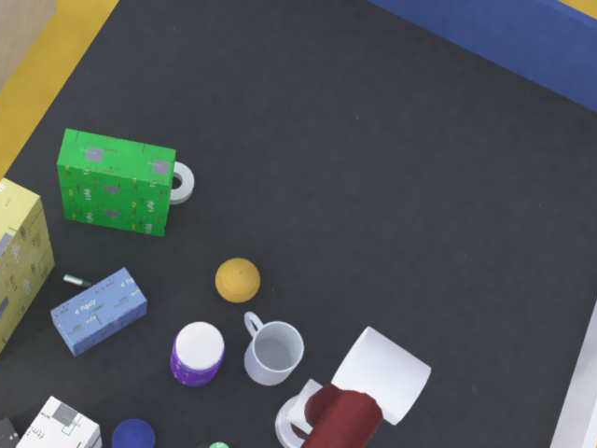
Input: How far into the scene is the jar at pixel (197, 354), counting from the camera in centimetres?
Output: ~132 centimeters.
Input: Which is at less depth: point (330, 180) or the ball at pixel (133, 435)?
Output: The ball at pixel (133, 435).
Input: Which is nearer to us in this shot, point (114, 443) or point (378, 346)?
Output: Point (378, 346).
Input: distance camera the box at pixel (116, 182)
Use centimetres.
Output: ~132 centimeters.
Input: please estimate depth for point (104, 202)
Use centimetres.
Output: ~140 centimeters.
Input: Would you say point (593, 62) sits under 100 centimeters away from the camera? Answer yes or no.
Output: No.
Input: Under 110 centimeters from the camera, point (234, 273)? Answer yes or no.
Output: No.
